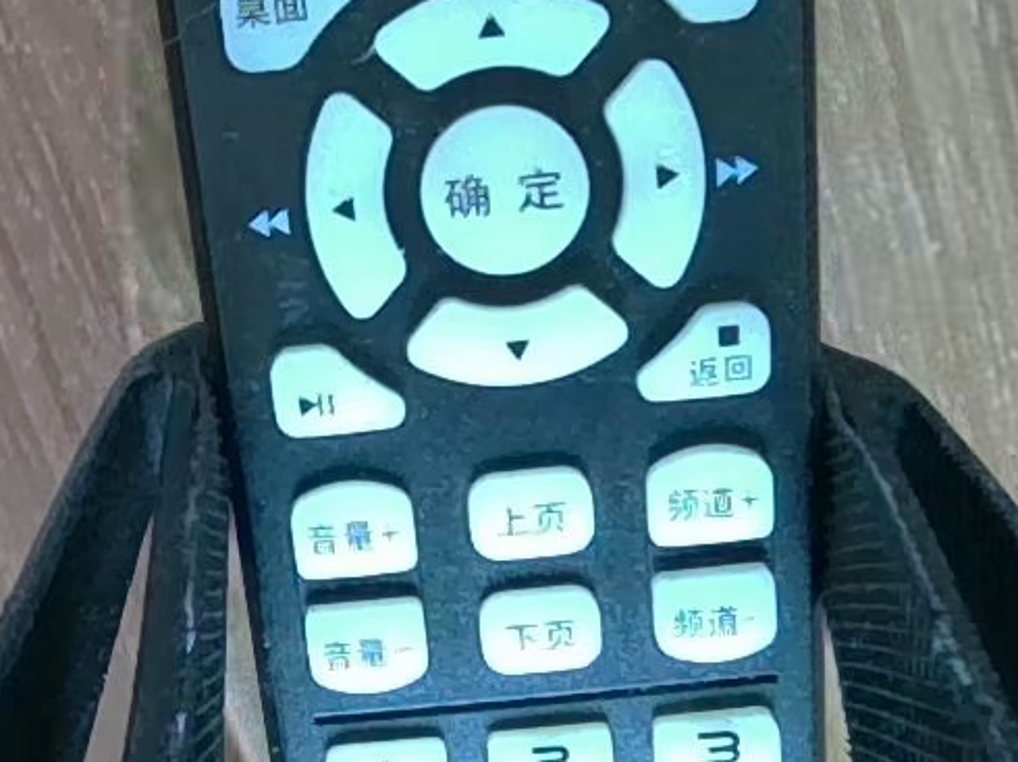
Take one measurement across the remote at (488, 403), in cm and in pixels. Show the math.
Physical span ≈ 4.9 cm
Edges: (225, 408), (817, 398)
Apparent span = √((817 − 225)² + (408 − 398)²) = 592 px
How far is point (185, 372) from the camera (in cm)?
11.3
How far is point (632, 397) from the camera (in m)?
0.109
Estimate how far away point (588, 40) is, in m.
0.103
